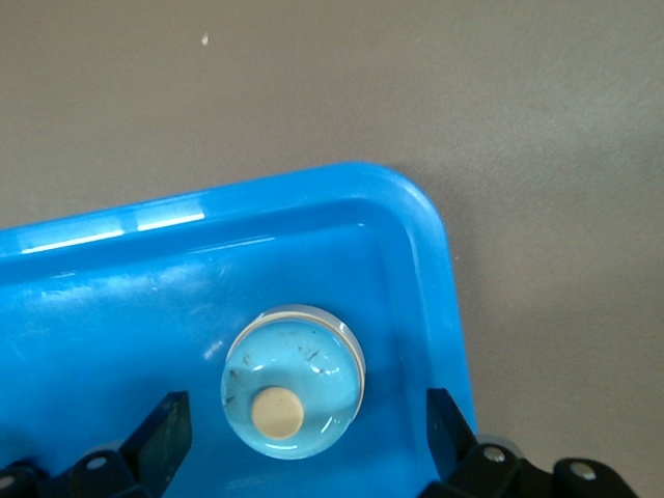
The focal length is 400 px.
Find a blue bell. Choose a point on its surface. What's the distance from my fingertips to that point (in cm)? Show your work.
Where the fingertips would meet: pixel (308, 396), depth: about 16.4 cm
Blue bell: pixel (293, 381), depth: about 15.3 cm
Ahead = object depth - fingertip depth = 15.3 - 16.4 = -1.1 cm
Right of the fingertips: about -0.5 cm
Down from the fingertips: about -1.0 cm
Straight-line distance = sqrt(ahead^2 + right^2 + down^2) = sqrt((-1.1)^2 + (-0.5)^2 + (-1.0)^2) = 1.6 cm
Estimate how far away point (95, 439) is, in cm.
20.8
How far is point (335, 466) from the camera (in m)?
0.20
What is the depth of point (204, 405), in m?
0.20
